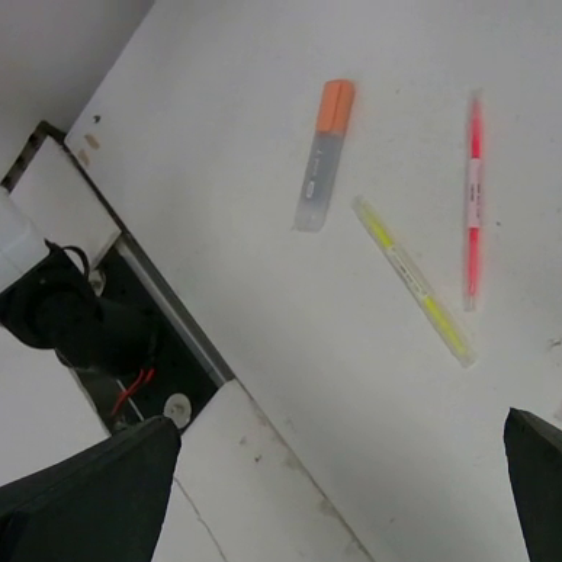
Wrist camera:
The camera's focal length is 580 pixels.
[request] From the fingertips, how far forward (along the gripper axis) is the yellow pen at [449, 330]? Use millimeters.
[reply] ~172 mm
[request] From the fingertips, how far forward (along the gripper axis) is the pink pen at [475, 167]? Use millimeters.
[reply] ~257 mm
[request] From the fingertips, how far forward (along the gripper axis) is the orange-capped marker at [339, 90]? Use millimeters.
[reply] ~352 mm
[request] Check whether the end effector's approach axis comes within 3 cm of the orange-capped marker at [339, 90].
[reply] nope
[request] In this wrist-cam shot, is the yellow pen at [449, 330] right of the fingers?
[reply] yep
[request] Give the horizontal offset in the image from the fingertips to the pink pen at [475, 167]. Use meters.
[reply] right 0.083 m
